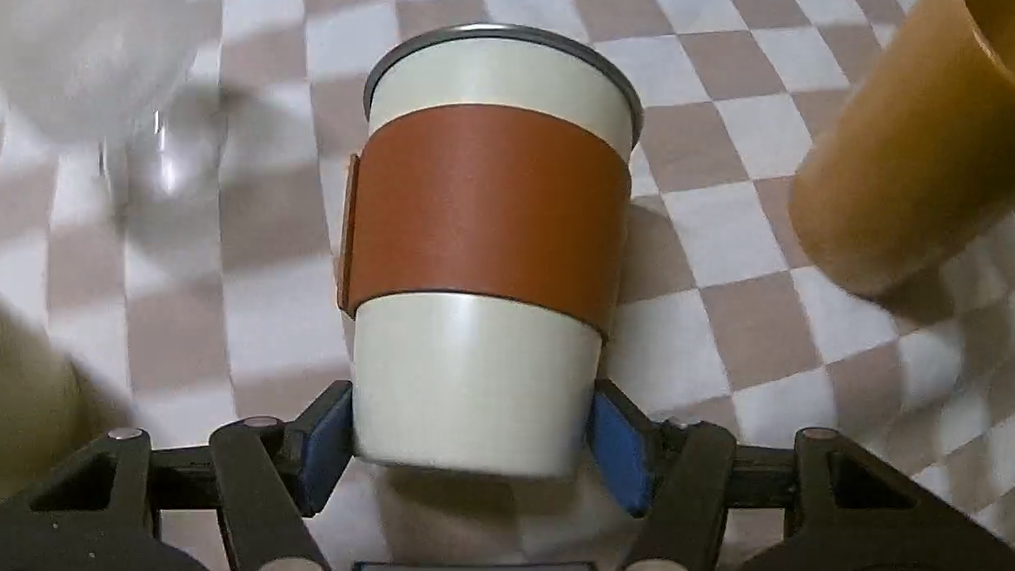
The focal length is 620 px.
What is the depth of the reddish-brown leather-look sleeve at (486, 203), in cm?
13.4
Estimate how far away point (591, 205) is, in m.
0.133
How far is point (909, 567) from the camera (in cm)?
5.3
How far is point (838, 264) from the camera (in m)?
0.202
